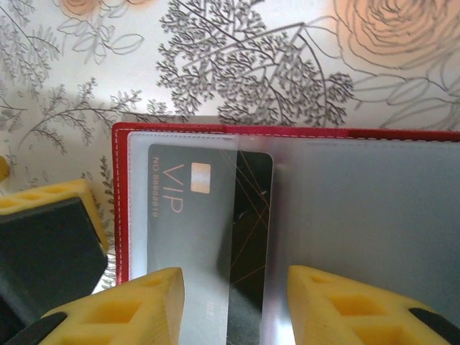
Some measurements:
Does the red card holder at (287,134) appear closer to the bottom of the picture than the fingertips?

No.

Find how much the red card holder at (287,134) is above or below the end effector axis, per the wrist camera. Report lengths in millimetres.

Up by 44 mm.

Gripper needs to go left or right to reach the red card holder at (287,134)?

Right.

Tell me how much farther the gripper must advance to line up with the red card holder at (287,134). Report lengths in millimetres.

19 mm.

